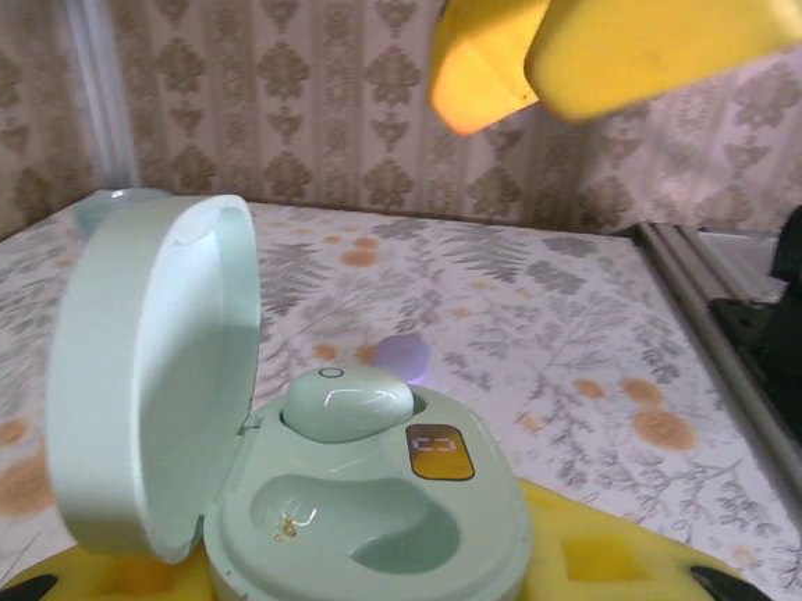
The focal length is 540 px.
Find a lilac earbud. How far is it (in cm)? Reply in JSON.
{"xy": [401, 355], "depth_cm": 38.8}
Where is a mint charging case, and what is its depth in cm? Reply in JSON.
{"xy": [371, 536], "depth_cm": 6.6}
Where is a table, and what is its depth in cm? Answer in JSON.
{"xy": [579, 313], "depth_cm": 49.6}
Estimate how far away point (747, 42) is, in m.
0.08
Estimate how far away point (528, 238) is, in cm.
64.2
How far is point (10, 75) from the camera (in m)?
0.61
